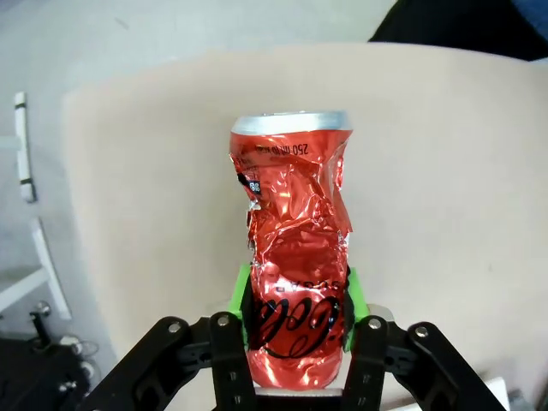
How far from the camera would you say the spot at <336, 75> is? Use a full sentence.
In camera coordinates, the spot at <336, 75> has a depth of 18.2 cm.
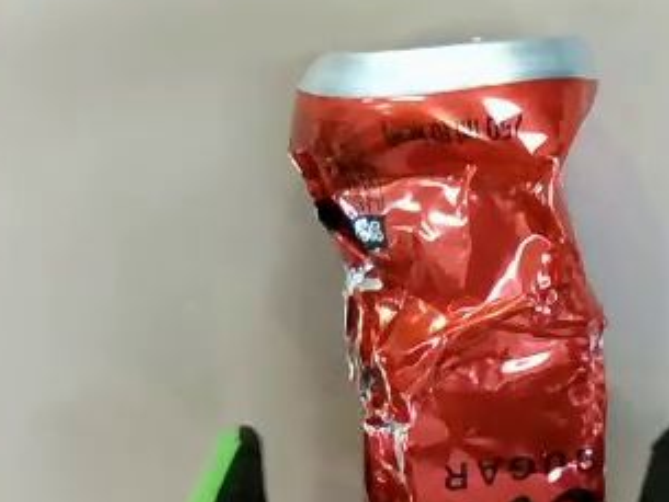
How far from the camera would you say the crushed red can seen at <470, 437> is? Use a full sentence.
In camera coordinates, the crushed red can seen at <470, 437> has a depth of 12.2 cm.
